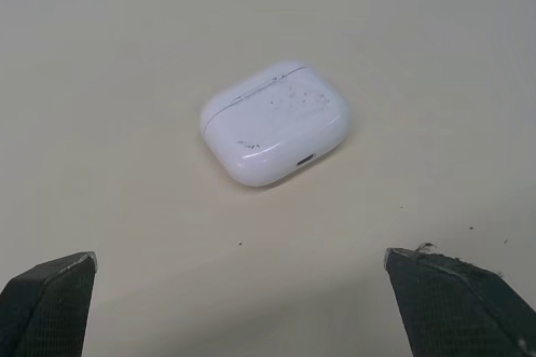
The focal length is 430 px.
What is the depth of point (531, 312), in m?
0.07
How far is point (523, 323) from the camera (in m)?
0.06
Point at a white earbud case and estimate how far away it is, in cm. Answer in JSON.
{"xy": [283, 118], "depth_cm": 15.5}
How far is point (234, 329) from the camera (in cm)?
12.6
